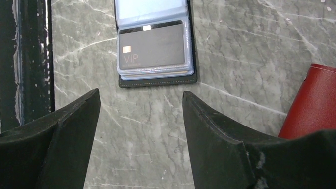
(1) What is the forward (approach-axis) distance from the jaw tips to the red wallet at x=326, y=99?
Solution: 0.025 m.
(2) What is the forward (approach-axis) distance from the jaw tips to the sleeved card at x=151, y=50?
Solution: 0.109 m.
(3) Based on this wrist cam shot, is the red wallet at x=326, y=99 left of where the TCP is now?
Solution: No.
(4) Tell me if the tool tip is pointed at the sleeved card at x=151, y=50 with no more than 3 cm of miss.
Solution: No.
